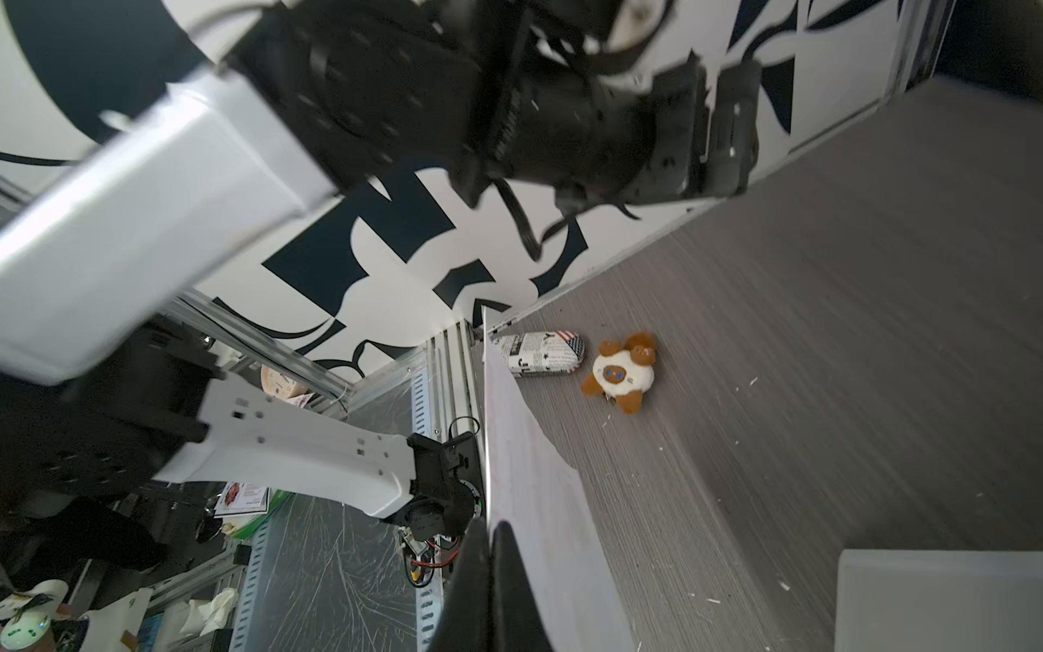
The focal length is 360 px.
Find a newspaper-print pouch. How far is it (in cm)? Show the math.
Position in the image: (542, 352)
Edge pixels: (539, 331), (542, 373)
Apparent size = √((542 - 539)² + (373 - 331)²) = 42 px
Real size ≈ 6.0 cm
Depth = focal length × real size / apparent size = 360 × 6.0 / 42 = 51.4 cm
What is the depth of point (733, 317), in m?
0.446
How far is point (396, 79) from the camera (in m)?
0.135
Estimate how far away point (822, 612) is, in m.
0.290
